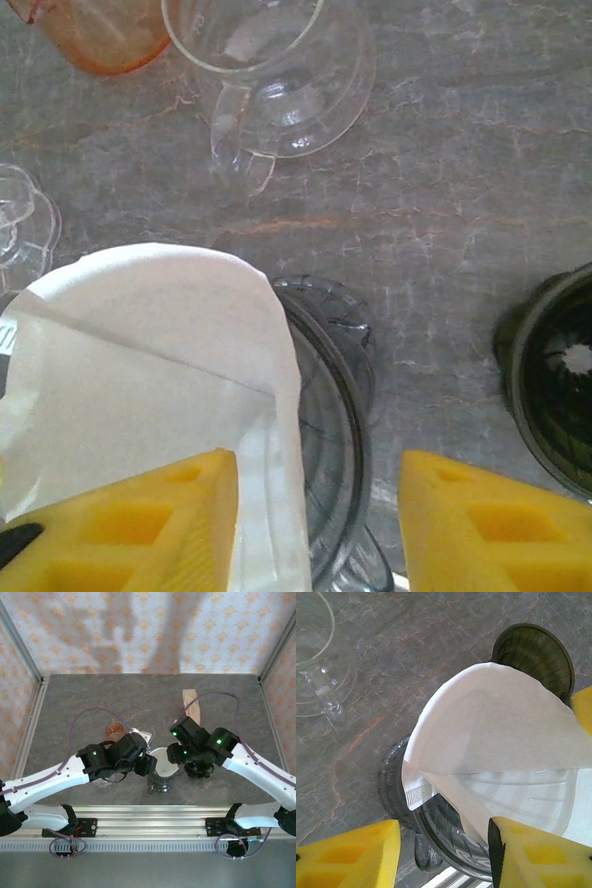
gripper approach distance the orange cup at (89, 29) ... 312 mm
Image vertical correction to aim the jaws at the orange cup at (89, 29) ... up
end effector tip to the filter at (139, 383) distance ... 83 mm
